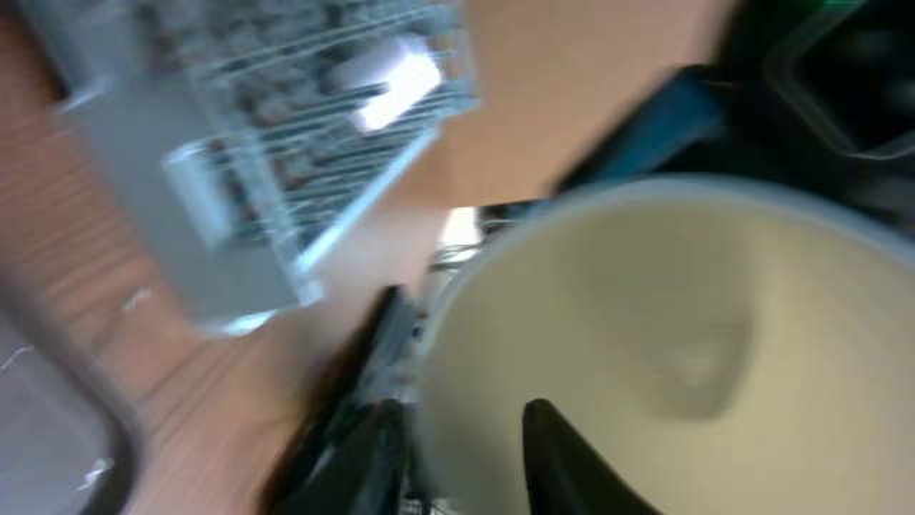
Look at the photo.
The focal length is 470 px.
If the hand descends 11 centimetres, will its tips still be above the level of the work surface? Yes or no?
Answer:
yes
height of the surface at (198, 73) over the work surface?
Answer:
The surface at (198, 73) is 9.4 centimetres above the work surface.
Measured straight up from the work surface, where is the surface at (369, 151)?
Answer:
Measured up from the work surface, the surface at (369, 151) is at 4.2 centimetres.
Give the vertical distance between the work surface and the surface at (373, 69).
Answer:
Relative to the work surface, the height of the surface at (373, 69) is 7.6 centimetres.
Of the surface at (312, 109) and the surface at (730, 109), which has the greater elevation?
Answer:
The one that's higher is the surface at (730, 109).
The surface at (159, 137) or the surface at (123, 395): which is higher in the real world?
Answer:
Of the surface at (159, 137) and the surface at (123, 395), the surface at (159, 137) is higher.
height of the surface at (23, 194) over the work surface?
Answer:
The surface at (23, 194) is 0.0 centimetres above the work surface.
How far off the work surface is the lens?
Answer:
The camera is 27.7 centimetres above the work surface.
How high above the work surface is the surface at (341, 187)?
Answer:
Relative to the work surface, the height of the surface at (341, 187) is 3.0 centimetres.
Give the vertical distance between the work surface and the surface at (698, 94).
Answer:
The surface at (698, 94) is 30.6 centimetres above the work surface.
